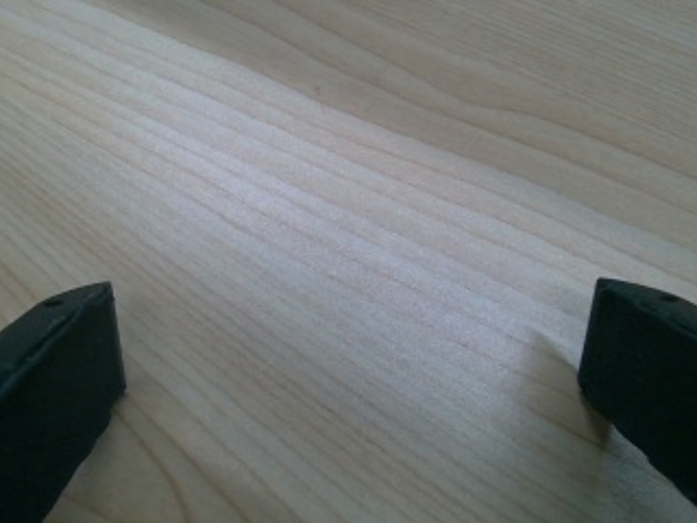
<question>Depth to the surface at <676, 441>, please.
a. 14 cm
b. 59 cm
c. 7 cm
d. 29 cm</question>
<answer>c. 7 cm</answer>
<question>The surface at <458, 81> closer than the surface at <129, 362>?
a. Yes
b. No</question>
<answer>b. No</answer>
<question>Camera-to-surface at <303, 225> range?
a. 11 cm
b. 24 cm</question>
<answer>a. 11 cm</answer>
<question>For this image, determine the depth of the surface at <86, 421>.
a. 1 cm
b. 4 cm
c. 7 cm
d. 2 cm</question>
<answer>c. 7 cm</answer>
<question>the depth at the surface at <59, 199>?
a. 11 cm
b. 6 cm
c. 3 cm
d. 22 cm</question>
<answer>a. 11 cm</answer>
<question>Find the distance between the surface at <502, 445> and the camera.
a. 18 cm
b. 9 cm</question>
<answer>b. 9 cm</answer>
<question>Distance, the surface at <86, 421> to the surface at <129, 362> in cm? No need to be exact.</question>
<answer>3 cm</answer>
